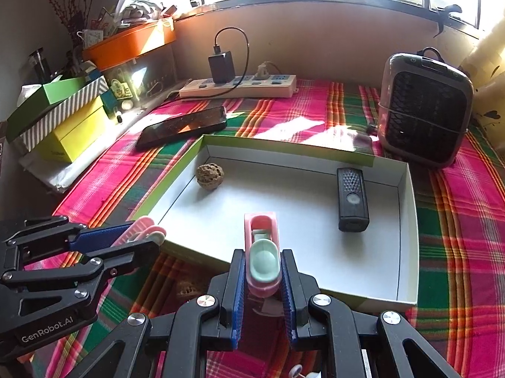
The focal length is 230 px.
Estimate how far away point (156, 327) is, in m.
0.066
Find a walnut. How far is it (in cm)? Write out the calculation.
Pixel: (209, 175)
Endpoints: (199, 185), (219, 165)
Apparent span = sqrt((219 - 199)^2 + (185 - 165)^2) = 28 px
Actual span ≈ 2.9 cm
Distance = focal length * actual span / apparent span = 230 * 2.9 / 28 = 23.8 cm
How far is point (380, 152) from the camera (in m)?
0.264
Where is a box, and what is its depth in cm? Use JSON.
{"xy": [370, 269], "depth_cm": 16.7}
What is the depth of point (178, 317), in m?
0.068
